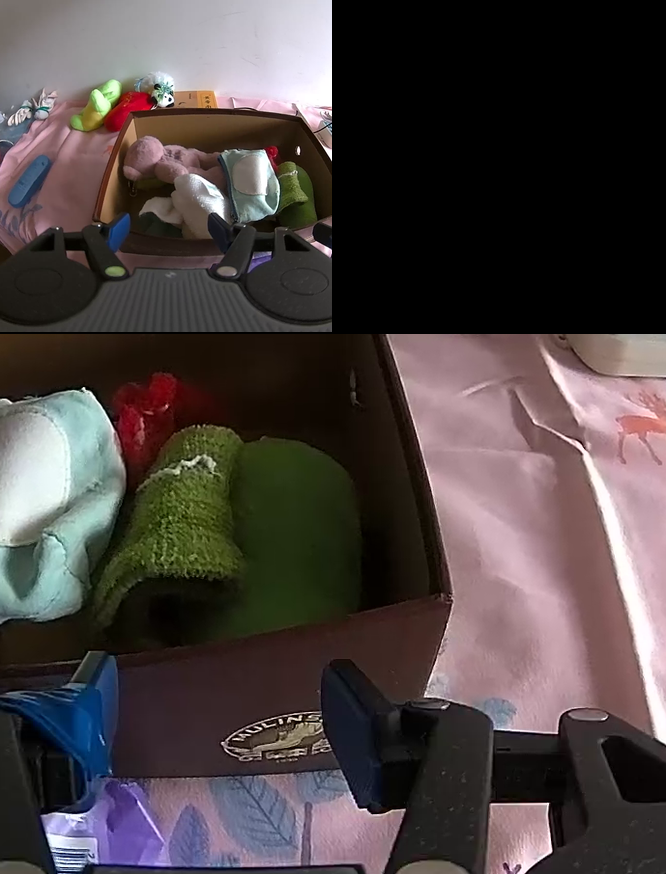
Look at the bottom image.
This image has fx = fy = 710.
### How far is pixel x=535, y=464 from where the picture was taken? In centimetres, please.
Depth: 37.7 cm.

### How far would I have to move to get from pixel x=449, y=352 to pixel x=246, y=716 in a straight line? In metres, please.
roughly 0.309 m

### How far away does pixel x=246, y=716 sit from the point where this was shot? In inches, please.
Depth: 8.3 in.

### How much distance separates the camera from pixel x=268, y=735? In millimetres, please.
Estimated at 228 mm.

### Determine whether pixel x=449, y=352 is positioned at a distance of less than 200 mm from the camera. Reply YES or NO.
NO

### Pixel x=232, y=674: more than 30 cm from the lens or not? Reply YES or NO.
NO

